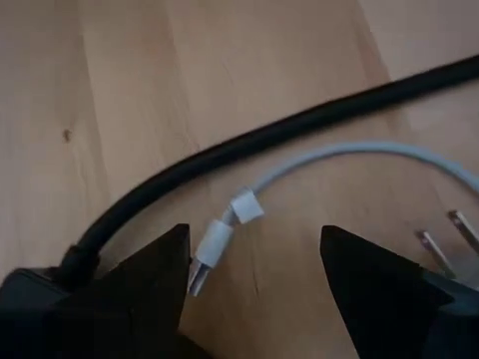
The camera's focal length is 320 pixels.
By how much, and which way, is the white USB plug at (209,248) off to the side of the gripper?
Close to 1.6 centimetres left.
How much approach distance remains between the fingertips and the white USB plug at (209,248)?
1.5 centimetres forward.
